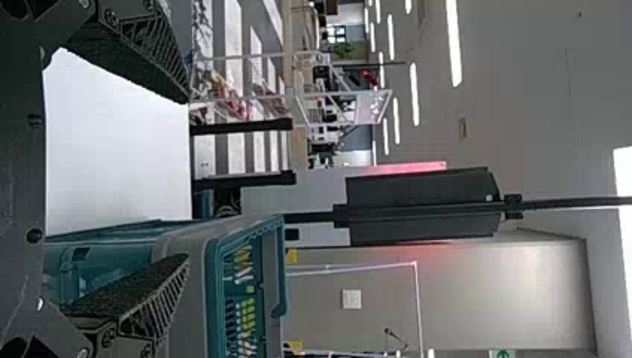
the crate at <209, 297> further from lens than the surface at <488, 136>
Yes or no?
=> no
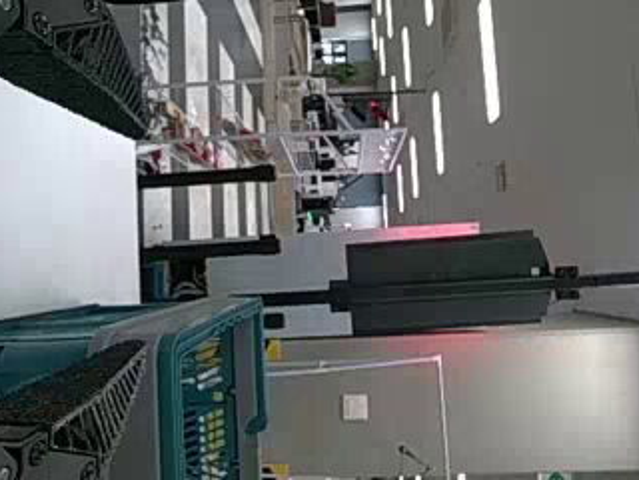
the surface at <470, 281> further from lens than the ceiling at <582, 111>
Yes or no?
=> no
